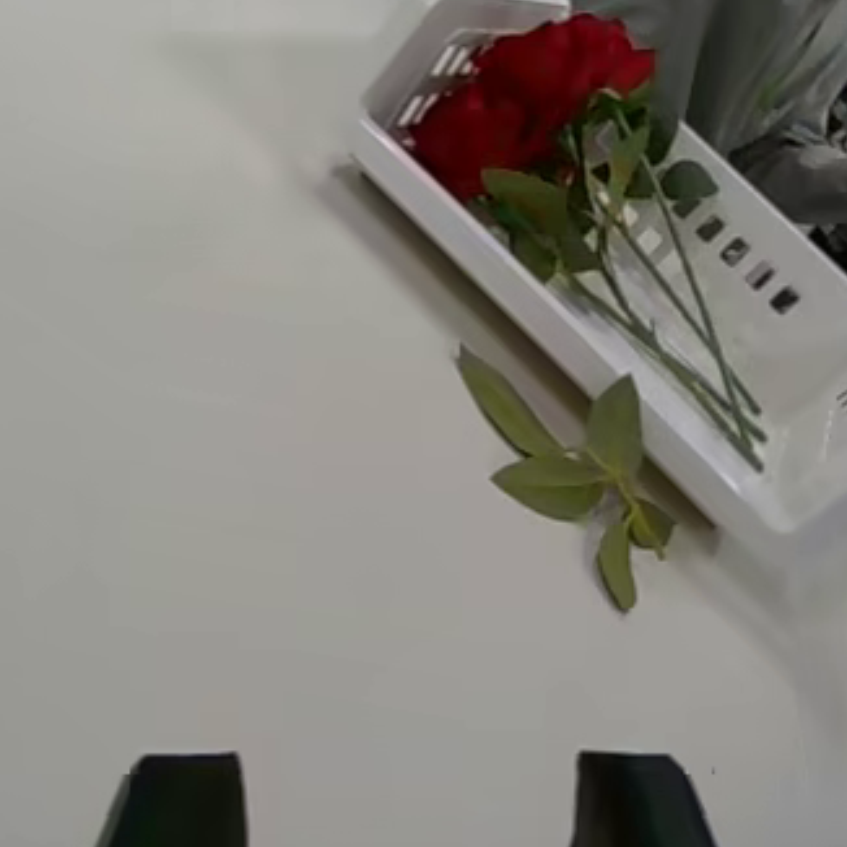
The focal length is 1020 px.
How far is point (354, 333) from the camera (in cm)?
47.9
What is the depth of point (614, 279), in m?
0.671
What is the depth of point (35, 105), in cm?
44.8
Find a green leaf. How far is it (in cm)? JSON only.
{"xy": [487, 388], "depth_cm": 51.8}
